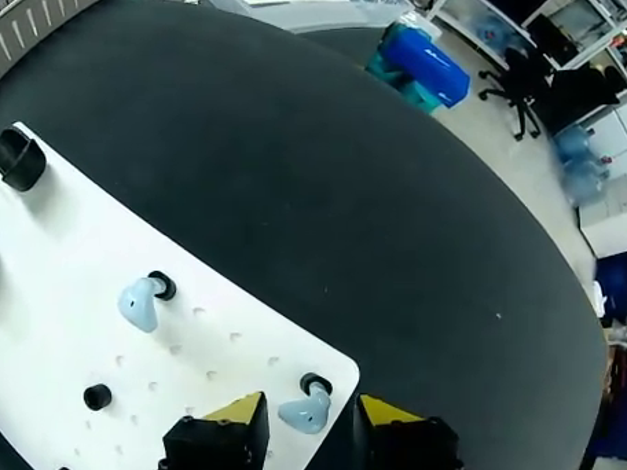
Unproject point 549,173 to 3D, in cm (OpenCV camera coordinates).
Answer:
(182.5, -58.5, 169.4)

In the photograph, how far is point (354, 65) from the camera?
0.212 m

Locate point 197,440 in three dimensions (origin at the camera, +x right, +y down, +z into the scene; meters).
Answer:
(-0.034, 0.057, 0.062)

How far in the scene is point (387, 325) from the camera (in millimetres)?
145

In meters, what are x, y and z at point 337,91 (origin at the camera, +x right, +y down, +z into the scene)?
(0.017, -0.106, 0.194)

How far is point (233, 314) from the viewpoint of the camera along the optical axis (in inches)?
4.73

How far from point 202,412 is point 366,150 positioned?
173 millimetres

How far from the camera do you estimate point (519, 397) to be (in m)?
0.155

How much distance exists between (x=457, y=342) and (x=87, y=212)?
0.223 m

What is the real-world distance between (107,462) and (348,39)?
66.8cm

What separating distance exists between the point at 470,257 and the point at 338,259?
98mm

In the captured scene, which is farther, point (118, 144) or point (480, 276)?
point (480, 276)

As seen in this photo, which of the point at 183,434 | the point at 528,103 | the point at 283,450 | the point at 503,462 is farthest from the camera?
the point at 528,103

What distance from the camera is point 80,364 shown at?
92mm

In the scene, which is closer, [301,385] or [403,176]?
[301,385]

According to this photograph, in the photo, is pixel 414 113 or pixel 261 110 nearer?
pixel 261 110

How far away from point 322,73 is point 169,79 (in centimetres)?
11.0

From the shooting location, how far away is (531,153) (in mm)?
1679

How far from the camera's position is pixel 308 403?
0.285ft

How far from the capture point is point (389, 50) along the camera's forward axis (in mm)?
888

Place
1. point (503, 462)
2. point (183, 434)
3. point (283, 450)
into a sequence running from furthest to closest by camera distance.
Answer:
point (503, 462)
point (283, 450)
point (183, 434)

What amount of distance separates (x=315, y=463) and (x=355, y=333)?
2.84 inches

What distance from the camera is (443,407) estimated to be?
13.8 cm
